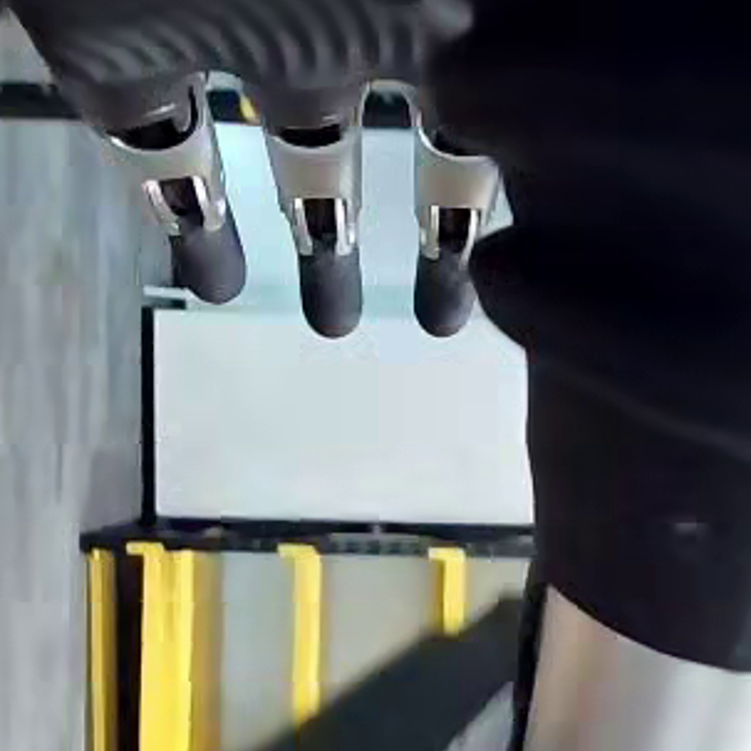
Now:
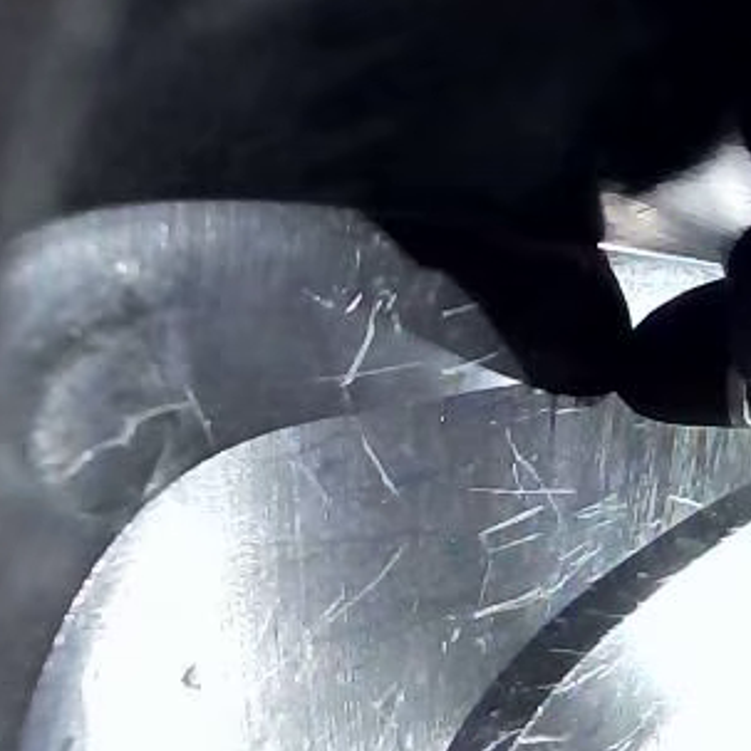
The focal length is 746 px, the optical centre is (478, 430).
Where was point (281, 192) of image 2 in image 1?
out of view
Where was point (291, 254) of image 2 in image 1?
out of view
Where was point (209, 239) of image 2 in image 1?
out of view
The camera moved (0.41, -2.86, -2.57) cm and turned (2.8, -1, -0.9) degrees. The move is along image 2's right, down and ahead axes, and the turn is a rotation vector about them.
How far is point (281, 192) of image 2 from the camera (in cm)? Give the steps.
Match in image 1: out of view, so can't triangulate
Depth by eye ≈ 7.7 cm
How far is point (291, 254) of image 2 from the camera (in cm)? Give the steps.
Match in image 1: out of view, so can't triangulate
Depth by eye ≈ 8.0 cm
